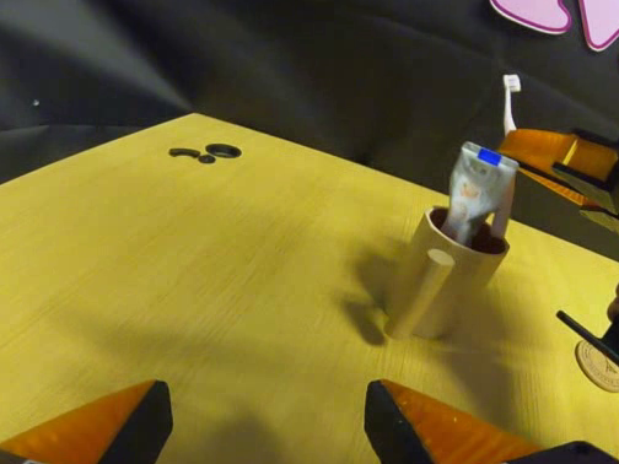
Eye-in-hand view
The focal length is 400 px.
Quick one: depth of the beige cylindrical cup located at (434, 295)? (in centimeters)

25.0 cm

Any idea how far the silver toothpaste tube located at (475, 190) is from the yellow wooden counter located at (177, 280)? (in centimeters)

24.0 cm

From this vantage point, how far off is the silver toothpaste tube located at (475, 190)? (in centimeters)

26.8 cm

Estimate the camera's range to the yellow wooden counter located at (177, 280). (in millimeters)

296 mm

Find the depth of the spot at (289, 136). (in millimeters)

621 mm

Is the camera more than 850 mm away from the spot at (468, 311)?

no

